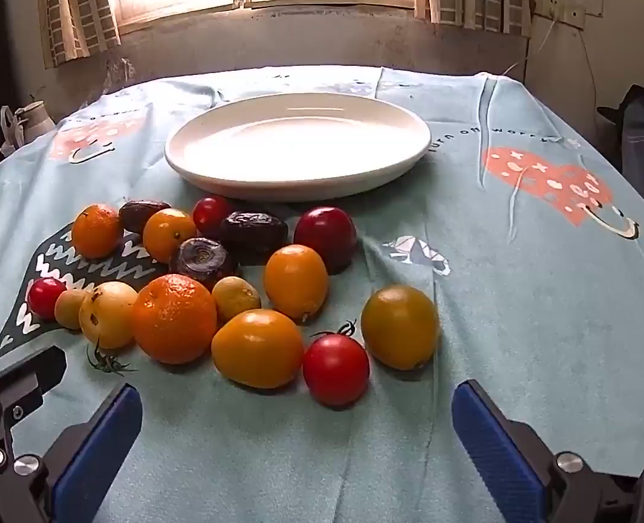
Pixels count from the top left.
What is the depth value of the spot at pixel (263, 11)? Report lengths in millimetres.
987 mm
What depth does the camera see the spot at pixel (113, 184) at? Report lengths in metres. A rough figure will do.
0.34 m
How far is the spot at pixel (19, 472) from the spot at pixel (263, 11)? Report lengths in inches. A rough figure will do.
50 in
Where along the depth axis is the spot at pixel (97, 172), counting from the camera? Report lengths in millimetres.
358 mm
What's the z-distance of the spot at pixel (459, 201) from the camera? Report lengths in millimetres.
277 mm
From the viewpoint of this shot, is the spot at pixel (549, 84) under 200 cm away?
yes
